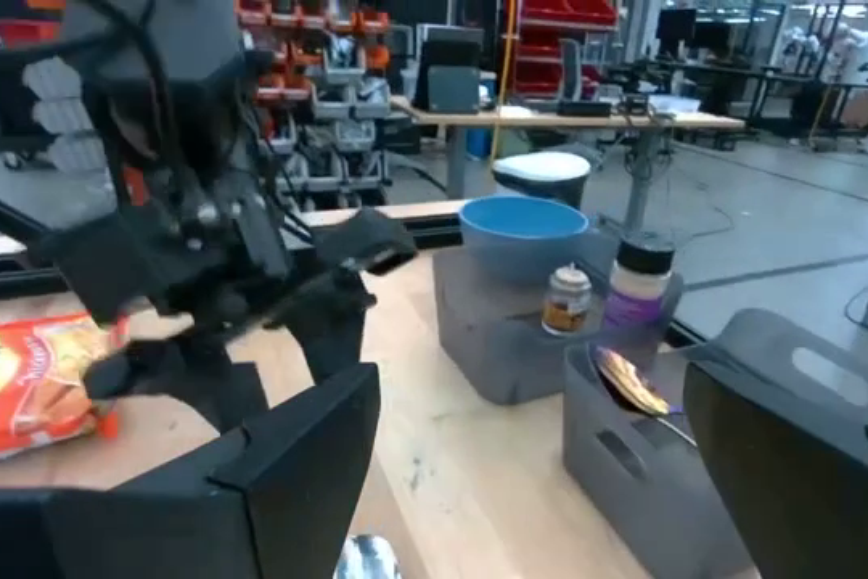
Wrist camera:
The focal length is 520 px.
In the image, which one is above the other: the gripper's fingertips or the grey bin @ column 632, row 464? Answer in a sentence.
The gripper's fingertips appear above the grey bin @ column 632, row 464 in the image.
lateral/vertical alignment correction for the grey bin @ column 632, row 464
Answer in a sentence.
Lining up the fingers on the grey bin @ column 632, row 464 means moving them 7.5 cm right and 13.7 cm down.
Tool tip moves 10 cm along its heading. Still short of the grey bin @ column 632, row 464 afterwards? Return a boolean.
true
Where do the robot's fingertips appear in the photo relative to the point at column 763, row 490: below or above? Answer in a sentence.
In the photo, the robot's fingertips are above the point at column 763, row 490.
